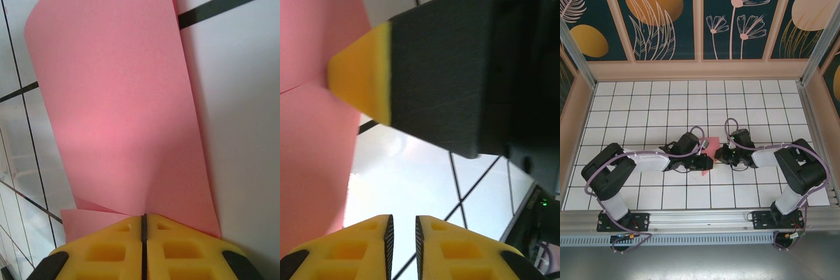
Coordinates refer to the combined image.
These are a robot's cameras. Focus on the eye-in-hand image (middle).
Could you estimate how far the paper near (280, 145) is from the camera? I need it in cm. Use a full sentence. The camera is separated from the paper near (280, 145) by 9.0 centimeters.
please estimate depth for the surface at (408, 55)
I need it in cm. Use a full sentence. The camera is separated from the surface at (408, 55) by 7.7 centimeters.
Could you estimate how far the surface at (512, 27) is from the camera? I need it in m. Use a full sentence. From where the picture was taken, the surface at (512, 27) is about 0.083 meters away.
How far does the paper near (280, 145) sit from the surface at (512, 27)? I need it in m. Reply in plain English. Straight-line distance, the surface at (512, 27) to the paper near (280, 145): 0.099 meters.
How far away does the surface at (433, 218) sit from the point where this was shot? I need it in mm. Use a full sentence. The estimated depth of the surface at (433, 218) from the camera is 86 millimeters.
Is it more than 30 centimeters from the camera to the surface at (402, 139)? No.
